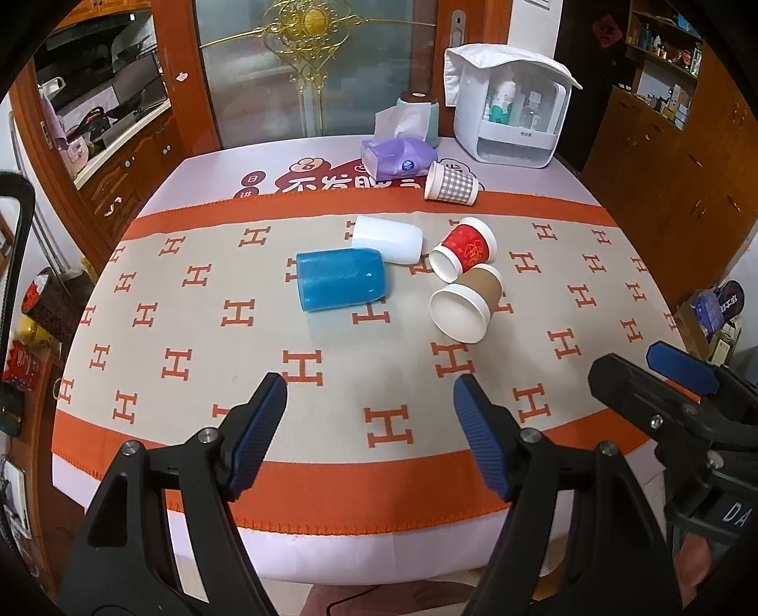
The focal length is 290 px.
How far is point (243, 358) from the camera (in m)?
0.334
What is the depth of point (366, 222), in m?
0.391
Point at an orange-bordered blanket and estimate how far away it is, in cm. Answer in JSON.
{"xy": [190, 332], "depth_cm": 35.1}
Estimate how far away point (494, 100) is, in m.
0.524
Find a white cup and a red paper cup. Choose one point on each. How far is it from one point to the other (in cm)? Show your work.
White cup: at (391, 240), depth: about 38.4 cm
Red paper cup: at (464, 251), depth: about 37.1 cm
Offset across the image: about 9.9 cm
Depth offset = 38.4 - 37.1 = 1.3 cm
Distance = sqrt(offset across the image^2 + depth offset^2) = sqrt(9.9^2 + 1.3^2) = 10.0 cm
